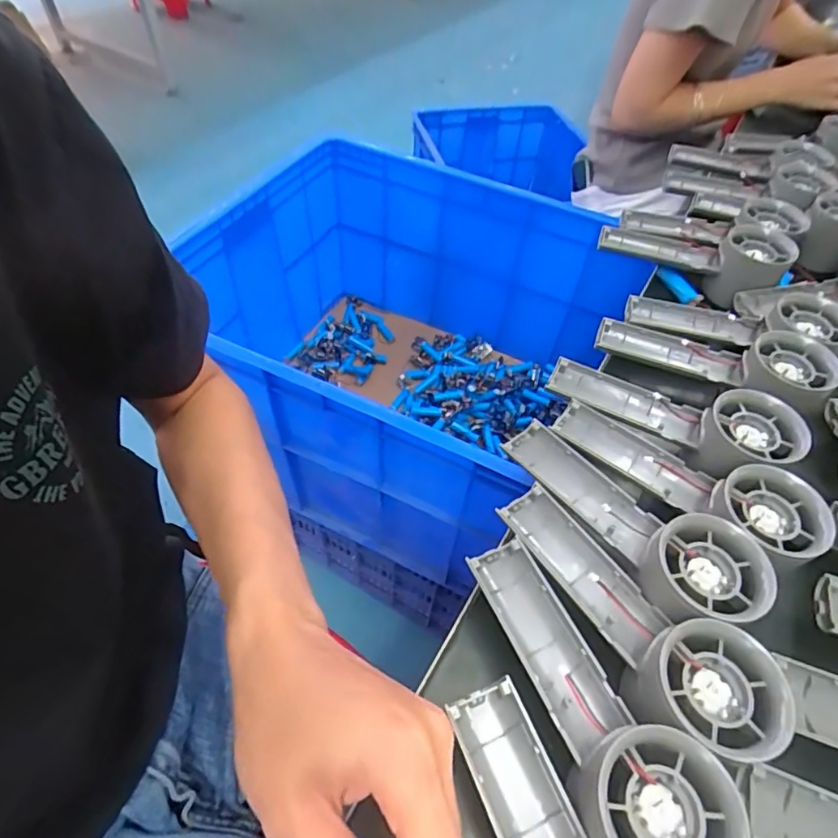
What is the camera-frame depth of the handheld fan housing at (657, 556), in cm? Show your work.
Edge pixels: (504, 448), (777, 589)
Actual size across the view ≈ 18.1 cm
Apparent size = sqrt((777 - 504)^2 + (589 - 448)^2) = 307 px
Focal length ≈ 530 px
Depth = focal length * actual size / apparent size = 530 * 18.1 / 307 = 31.2 cm
